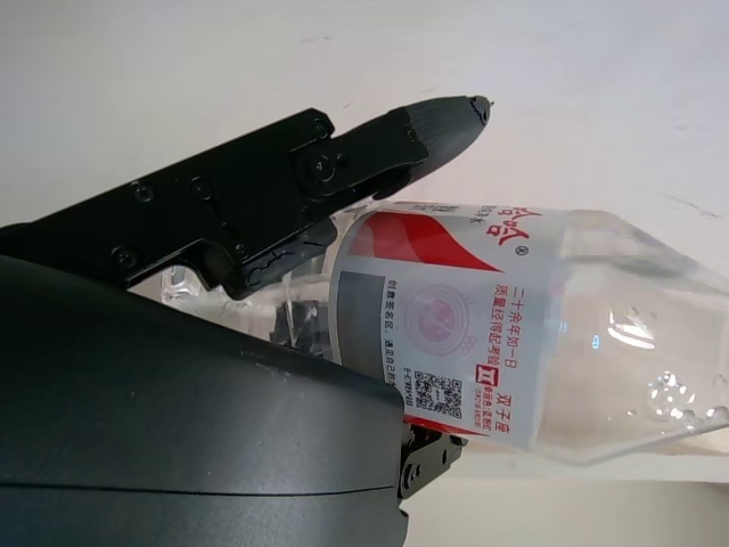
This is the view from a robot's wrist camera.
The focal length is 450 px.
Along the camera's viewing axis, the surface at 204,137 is 30.9cm out.
